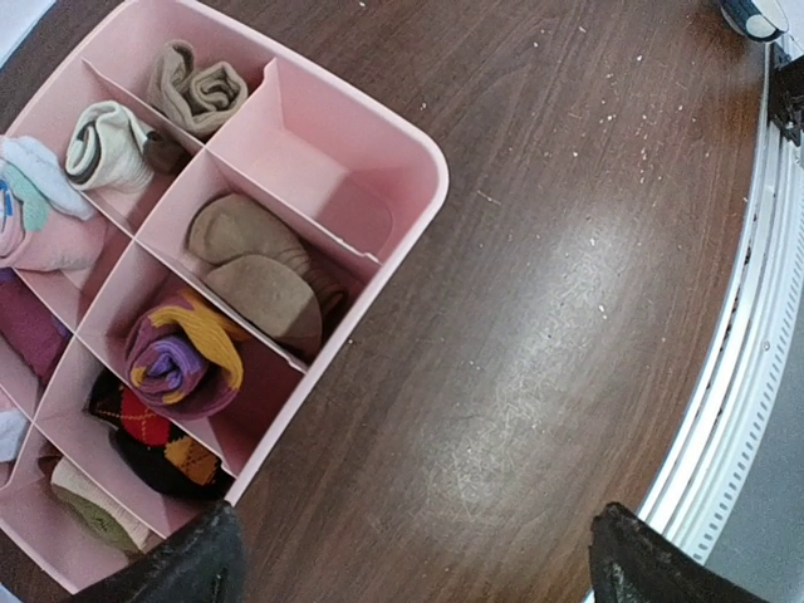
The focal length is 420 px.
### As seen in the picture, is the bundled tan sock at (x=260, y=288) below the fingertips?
No.

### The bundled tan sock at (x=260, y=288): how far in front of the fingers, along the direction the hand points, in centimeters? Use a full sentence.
The gripper's remaining advance to be level with the bundled tan sock at (x=260, y=288) is 13.1 cm.

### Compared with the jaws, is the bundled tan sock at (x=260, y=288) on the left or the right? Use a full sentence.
Measured against the claw, the bundled tan sock at (x=260, y=288) lies left.

